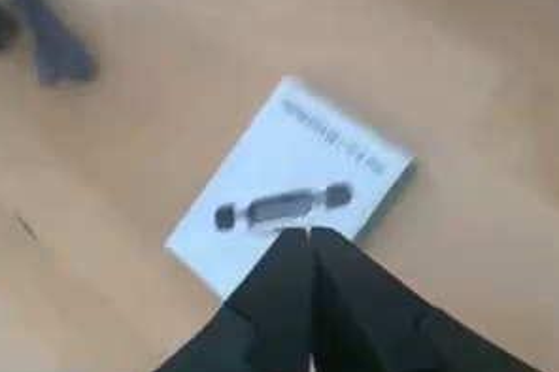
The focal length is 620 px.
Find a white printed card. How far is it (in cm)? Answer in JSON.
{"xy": [299, 184], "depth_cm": 31.3}
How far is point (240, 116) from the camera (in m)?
0.351
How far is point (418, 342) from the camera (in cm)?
6.7
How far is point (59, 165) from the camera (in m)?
0.395
